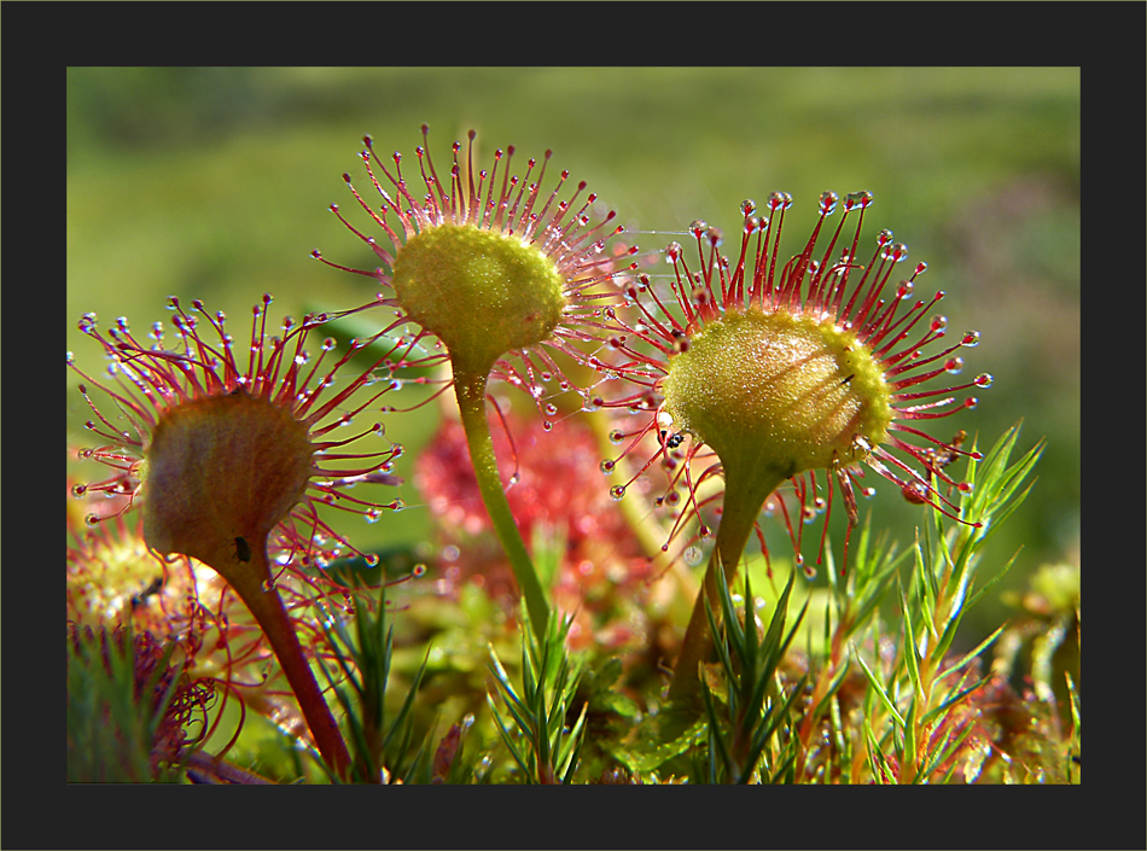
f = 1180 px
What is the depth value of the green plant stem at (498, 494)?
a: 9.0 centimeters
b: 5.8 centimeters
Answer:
b
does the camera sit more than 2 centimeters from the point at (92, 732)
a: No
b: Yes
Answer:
b
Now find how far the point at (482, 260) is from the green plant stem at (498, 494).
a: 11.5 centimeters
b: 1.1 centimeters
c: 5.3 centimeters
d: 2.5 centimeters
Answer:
b
